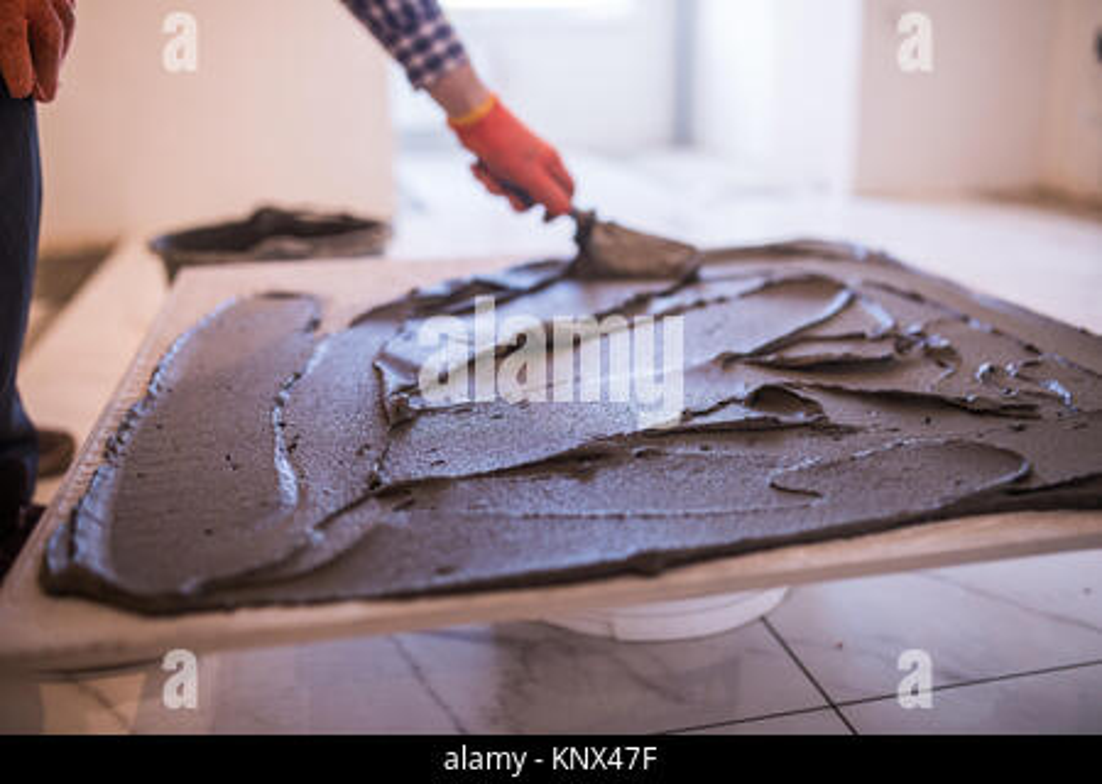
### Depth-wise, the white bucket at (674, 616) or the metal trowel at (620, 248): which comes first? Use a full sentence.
Between the white bucket at (674, 616) and the metal trowel at (620, 248), the lens is nearest to the white bucket.

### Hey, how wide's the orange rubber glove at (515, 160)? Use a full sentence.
The orange rubber glove at (515, 160) measures 0.09 m across.

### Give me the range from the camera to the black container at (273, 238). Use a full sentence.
The black container at (273, 238) appears at a camera distance of 2.53 m.

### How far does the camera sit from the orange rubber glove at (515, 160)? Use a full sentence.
Looking through the camera, the orange rubber glove at (515, 160) is about 1.91 m away.

